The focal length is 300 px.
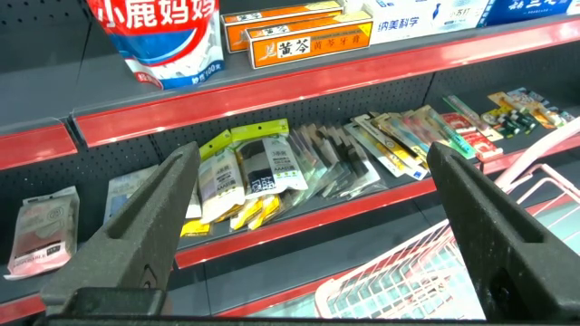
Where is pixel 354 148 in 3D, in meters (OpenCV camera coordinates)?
(0.179, -0.038, 0.812)

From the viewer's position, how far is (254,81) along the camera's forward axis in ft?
1.317

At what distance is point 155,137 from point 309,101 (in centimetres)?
40.7

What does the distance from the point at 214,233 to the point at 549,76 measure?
4.251 feet

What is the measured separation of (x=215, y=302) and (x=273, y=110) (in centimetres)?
62.7

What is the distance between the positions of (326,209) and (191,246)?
1.045ft

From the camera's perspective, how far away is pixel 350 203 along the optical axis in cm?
72.9

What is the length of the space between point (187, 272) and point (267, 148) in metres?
0.562

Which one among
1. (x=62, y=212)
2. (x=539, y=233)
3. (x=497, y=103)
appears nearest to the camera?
(x=539, y=233)

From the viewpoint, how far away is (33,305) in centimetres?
63.6

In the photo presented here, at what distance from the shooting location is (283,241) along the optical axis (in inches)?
41.56

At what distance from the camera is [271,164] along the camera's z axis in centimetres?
69.0

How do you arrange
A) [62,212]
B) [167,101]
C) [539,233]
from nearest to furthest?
[539,233], [167,101], [62,212]

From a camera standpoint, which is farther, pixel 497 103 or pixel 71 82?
pixel 497 103

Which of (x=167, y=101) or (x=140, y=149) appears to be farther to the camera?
(x=140, y=149)

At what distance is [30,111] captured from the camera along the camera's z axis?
0.371m

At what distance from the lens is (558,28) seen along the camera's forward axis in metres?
0.525

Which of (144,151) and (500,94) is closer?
(144,151)

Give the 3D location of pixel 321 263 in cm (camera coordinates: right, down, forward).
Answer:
(11.2, 33.7, 101.9)

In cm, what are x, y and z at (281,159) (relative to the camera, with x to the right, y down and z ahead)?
(-1.5, -0.8, 70.4)

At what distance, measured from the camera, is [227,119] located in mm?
784

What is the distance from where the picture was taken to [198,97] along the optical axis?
0.387m

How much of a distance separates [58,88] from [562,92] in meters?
1.449
